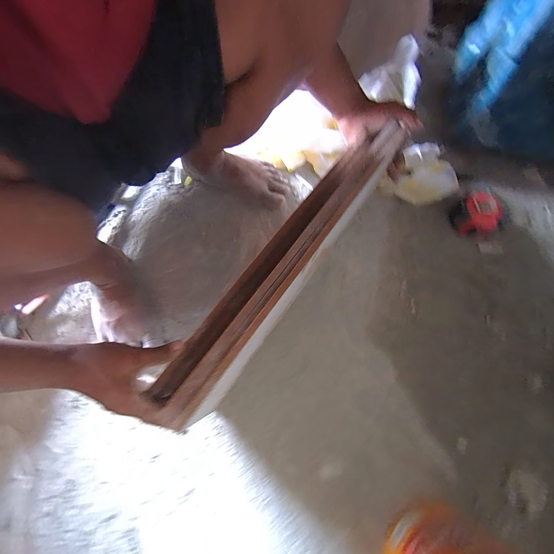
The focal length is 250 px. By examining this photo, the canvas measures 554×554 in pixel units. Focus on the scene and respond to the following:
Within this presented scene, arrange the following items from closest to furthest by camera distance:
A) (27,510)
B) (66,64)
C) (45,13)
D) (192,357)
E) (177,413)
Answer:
(45,13) → (66,64) → (177,413) → (192,357) → (27,510)

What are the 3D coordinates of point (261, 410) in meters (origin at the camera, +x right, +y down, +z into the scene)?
(-0.023, 0.203, 0.378)

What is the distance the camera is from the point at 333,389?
38.7cm

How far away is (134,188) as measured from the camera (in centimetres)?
53.2

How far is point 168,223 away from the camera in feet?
1.637

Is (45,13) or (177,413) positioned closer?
(45,13)

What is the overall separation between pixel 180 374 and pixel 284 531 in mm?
249

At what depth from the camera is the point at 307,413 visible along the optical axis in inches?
14.82

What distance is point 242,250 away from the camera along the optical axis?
47.5 centimetres

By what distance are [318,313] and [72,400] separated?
41.7cm

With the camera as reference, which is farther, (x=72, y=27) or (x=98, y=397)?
(x=98, y=397)

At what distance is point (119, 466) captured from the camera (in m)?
0.362

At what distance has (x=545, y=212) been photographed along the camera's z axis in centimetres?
48.5

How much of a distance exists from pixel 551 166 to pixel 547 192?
71 millimetres

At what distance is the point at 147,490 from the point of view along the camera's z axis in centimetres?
35.0

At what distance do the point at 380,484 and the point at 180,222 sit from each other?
532 millimetres

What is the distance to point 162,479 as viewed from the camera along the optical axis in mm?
353

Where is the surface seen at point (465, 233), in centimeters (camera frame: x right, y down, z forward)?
(35.0, -8.0, 46.4)

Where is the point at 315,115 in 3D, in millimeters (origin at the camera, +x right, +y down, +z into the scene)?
(76, -320, 494)

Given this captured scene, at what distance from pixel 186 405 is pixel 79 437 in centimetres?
26.4

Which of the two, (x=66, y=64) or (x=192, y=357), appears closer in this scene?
(x=66, y=64)

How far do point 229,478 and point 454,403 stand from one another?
0.341 meters

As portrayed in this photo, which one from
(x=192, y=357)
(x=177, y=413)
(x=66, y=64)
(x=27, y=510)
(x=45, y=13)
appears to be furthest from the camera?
(x=27, y=510)
